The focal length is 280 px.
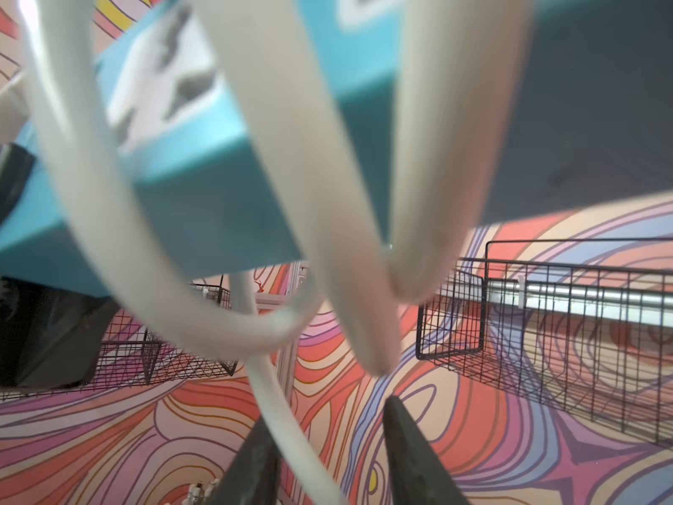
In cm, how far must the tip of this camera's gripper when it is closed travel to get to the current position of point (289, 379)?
62.8

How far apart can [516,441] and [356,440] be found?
0.889ft

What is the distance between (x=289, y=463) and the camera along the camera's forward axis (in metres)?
0.08

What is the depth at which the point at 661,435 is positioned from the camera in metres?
0.28

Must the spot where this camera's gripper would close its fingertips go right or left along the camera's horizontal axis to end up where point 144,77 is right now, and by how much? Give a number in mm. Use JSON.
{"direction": "left", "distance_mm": 34}

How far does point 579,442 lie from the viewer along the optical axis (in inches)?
12.42

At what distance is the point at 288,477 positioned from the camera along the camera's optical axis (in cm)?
62.2

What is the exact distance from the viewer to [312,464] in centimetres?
8.2

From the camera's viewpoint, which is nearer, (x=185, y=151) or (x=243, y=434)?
(x=185, y=151)

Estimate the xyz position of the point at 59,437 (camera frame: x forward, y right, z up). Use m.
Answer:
(0.425, -0.426, -0.265)

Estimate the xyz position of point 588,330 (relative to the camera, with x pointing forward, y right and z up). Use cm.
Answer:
(32.6, 28.6, -8.3)

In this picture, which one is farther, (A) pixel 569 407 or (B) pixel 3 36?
(B) pixel 3 36

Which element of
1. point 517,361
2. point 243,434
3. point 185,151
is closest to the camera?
point 185,151

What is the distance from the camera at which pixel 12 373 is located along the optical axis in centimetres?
10.8

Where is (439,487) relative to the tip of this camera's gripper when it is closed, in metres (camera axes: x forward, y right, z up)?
(-0.035, 0.023, 0.004)

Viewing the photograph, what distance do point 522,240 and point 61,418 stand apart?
0.73 m

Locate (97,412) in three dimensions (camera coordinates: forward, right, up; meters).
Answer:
(0.456, -0.393, -0.245)

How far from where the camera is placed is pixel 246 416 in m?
0.62

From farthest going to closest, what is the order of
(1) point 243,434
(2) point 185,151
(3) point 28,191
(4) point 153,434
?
(1) point 243,434
(4) point 153,434
(3) point 28,191
(2) point 185,151

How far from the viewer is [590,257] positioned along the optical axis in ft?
1.11

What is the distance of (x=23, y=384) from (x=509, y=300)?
0.41 meters

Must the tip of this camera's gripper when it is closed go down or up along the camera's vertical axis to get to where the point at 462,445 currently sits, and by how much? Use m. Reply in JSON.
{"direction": "down", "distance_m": 0.201}

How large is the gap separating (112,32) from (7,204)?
59.6 centimetres

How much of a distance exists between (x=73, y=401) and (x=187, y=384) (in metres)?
0.17

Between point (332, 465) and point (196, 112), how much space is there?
644mm

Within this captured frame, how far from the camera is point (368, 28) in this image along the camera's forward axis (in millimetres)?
34

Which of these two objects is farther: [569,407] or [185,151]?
[569,407]
